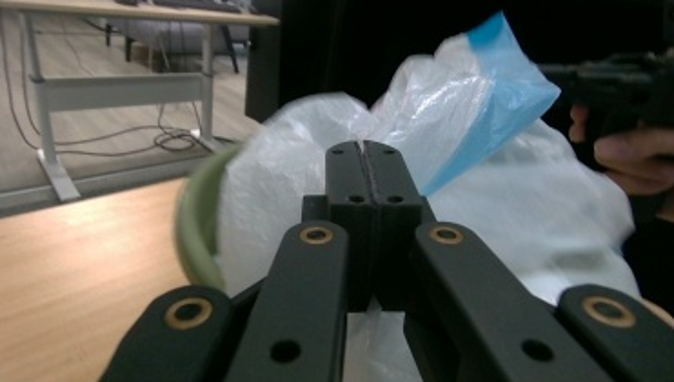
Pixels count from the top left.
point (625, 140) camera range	0.24 metres
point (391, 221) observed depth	0.09 metres
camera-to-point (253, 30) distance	2.11 metres
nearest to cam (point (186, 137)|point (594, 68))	Point (594, 68)
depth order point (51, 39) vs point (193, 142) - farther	Point (51, 39)
